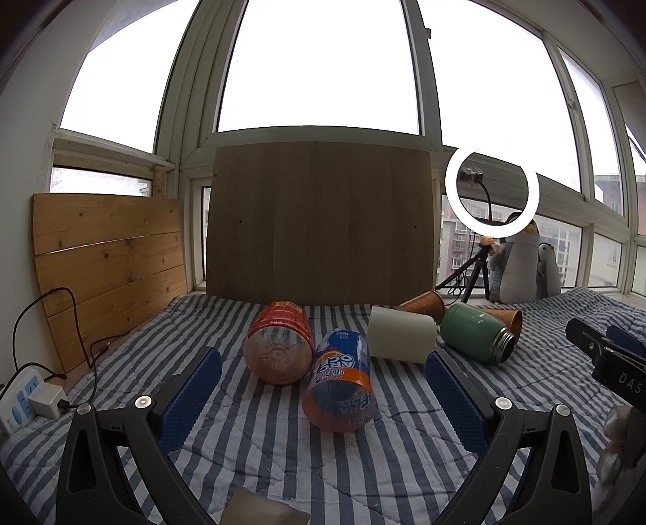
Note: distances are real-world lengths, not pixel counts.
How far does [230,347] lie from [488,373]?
0.39 m

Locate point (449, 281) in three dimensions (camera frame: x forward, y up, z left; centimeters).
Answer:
(64.5, -1.7, -35.8)

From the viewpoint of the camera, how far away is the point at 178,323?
1.371ft

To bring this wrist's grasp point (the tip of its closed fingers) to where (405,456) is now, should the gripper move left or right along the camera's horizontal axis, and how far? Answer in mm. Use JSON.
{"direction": "right", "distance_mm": 72}

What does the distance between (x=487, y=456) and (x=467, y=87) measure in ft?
3.08

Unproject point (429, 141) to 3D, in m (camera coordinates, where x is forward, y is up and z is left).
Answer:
(0.569, 0.368, -0.291)

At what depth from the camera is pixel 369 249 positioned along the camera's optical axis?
555 mm

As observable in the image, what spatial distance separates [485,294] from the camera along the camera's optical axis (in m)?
0.65

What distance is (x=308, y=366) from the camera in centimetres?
27.8

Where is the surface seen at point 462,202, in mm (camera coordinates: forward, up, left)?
(568, 195, -366)

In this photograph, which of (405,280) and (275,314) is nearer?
(275,314)

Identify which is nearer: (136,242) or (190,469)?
(190,469)

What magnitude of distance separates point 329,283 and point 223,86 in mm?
670

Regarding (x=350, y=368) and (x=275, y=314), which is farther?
(x=275, y=314)

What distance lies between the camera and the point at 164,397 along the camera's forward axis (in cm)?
6.4

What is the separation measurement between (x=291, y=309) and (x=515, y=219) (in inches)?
22.46

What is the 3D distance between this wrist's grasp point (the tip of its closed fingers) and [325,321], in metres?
0.35

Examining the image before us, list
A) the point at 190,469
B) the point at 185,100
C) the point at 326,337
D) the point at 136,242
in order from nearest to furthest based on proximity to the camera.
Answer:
the point at 190,469 < the point at 326,337 < the point at 136,242 < the point at 185,100

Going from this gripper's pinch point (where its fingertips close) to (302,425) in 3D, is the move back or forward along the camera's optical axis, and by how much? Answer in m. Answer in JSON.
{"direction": "forward", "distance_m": 0.080}

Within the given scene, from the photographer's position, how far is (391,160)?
1.781 ft

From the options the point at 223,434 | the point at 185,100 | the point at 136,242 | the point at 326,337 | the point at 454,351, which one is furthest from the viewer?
the point at 185,100

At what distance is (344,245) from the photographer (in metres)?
0.55

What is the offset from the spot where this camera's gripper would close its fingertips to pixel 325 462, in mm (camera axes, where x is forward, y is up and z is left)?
(37, -123, -1)

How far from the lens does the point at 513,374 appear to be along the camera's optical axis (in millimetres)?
264

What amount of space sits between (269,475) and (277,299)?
43.2cm

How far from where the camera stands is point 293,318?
0.959 ft

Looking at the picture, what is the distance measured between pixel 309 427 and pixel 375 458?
0.234ft
